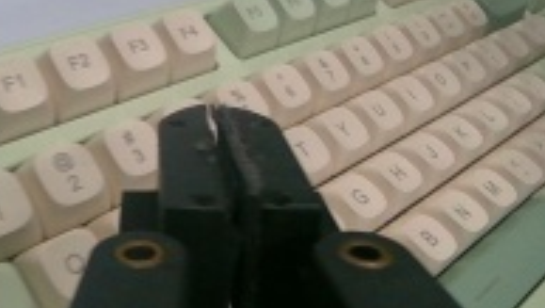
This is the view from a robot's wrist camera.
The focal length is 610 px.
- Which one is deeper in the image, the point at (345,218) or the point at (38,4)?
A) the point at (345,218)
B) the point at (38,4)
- B
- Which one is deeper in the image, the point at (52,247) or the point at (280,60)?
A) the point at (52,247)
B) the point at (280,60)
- B
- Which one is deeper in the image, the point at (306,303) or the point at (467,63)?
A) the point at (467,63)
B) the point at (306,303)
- A
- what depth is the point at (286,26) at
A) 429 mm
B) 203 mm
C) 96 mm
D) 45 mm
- B
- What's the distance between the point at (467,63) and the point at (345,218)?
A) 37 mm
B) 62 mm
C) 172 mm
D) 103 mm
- D
